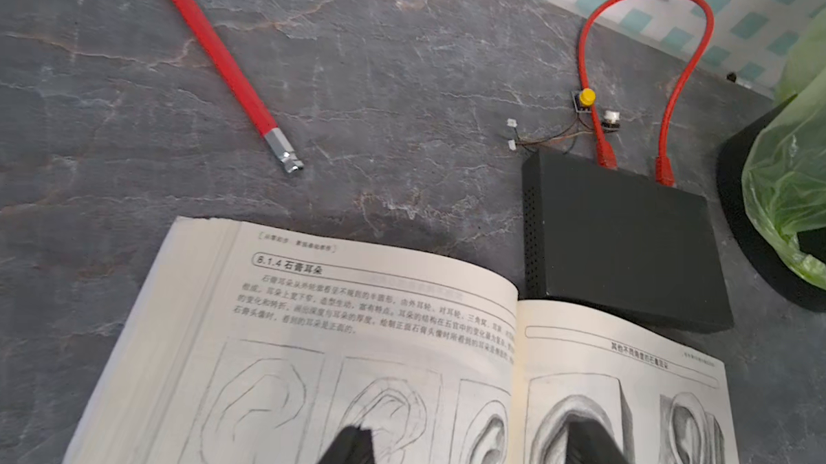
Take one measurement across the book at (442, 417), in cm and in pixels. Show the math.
True size: about 36.9 cm
Edge pixels: (82, 417), (730, 417)
Size in pixels = 730 - 82 = 648 px
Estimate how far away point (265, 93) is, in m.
0.289
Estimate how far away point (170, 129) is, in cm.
25.7
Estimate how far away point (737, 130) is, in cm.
49.5
